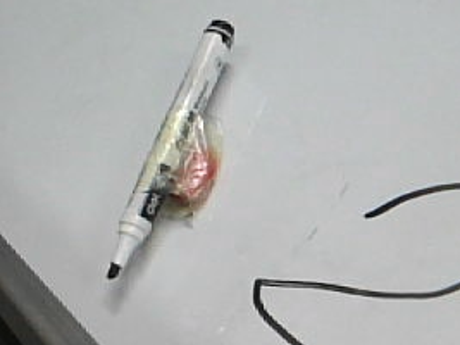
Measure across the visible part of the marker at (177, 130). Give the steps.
True size: about 13.6 cm
Edges: (114, 277), (225, 22)
Size in the image = sqrt((225 - 114)^2 + (277 - 22)^2) = 278 px
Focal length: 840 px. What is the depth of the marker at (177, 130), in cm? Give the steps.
Distance from the camera = focal length * true size / size in the image = 840 * 13.6 / 278 = 41.1 cm
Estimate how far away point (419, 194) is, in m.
0.325
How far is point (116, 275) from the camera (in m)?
0.393
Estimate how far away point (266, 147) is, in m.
0.385
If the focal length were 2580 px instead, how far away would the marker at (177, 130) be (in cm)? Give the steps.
Distance from the camera = focal length * true size / size in the image = 2580 * 13.6 / 278 = 126.2 cm
